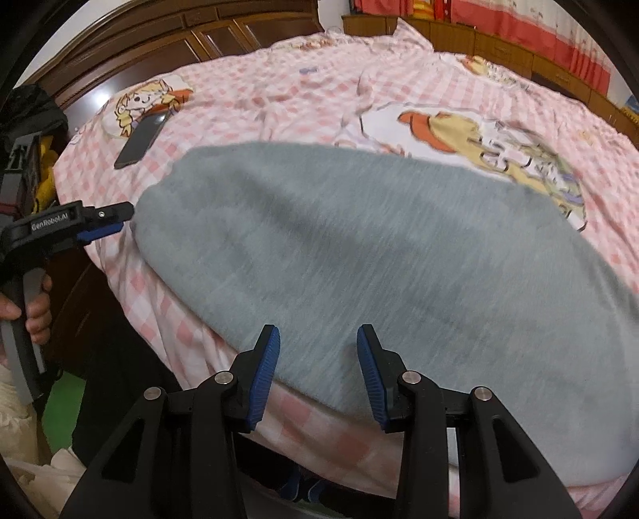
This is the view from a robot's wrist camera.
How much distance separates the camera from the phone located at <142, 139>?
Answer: Looking through the camera, the phone located at <142, 139> is about 13.4 in away.
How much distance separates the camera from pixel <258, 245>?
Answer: Looking through the camera, pixel <258, 245> is about 6.6 in away.
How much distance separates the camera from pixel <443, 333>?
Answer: Looking through the camera, pixel <443, 333> is about 4.7 in away.
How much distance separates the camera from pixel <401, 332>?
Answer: Looking through the camera, pixel <401, 332> is about 4.9 in away.
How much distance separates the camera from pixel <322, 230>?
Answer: Looking through the camera, pixel <322, 230> is about 6.2 in away.
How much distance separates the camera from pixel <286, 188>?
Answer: Looking through the camera, pixel <286, 188> is about 6.9 in away.
